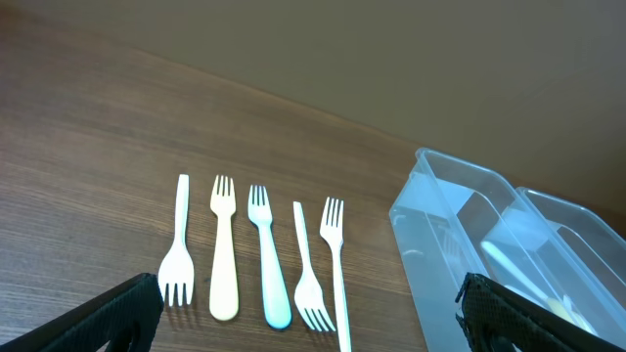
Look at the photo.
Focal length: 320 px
<question>How much extra depth does the surface at x=59, y=67 have over the surface at x=402, y=337?
A) 13.3 cm
B) 26.0 cm
C) 6.8 cm</question>
<answer>A</answer>
<question>How much extra depth does the surface at x=497, y=73 have over the surface at x=284, y=242?
A) 24.2 cm
B) 16.3 cm
C) 53.7 cm
D) 36.1 cm</question>
<answer>A</answer>
<question>How much extra depth does the surface at x=304, y=54 have over the surface at x=419, y=274?
A) 11.7 cm
B) 22.1 cm
C) 6.2 cm
D) 3.3 cm</question>
<answer>B</answer>
